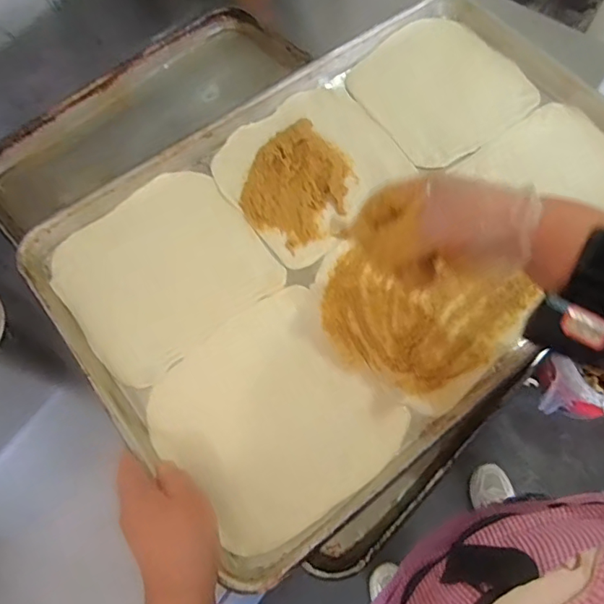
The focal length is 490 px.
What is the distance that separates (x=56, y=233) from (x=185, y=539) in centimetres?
33.7

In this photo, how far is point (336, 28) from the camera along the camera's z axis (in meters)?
0.953

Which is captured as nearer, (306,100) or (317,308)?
(317,308)

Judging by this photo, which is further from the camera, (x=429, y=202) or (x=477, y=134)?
(x=477, y=134)

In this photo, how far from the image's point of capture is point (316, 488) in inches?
16.55

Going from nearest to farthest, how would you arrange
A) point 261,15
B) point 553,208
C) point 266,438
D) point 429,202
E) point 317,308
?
point 553,208 < point 429,202 < point 266,438 < point 317,308 < point 261,15

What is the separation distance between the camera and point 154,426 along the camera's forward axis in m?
0.447

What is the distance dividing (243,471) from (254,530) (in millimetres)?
48

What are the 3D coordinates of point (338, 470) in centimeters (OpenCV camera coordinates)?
(3.2, 14.7, 42.4)

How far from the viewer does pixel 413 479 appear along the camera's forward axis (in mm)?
436

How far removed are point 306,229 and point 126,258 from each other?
190 mm

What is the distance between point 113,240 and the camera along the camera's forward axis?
54.4 cm

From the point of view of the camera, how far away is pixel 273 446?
434mm

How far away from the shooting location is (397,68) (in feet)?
1.914

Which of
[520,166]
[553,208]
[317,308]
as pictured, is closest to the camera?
[553,208]

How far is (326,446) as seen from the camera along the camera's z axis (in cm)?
43.1

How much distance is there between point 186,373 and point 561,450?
1.160 metres

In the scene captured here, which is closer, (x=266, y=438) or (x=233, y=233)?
(x=266, y=438)

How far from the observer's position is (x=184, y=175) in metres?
0.552

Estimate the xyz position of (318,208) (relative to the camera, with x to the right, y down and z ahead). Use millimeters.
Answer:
(18, -98, 521)

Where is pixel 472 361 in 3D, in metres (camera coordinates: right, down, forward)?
(0.159, 0.056, 0.442)

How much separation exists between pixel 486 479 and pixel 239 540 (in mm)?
929

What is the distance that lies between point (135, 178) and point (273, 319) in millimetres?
218
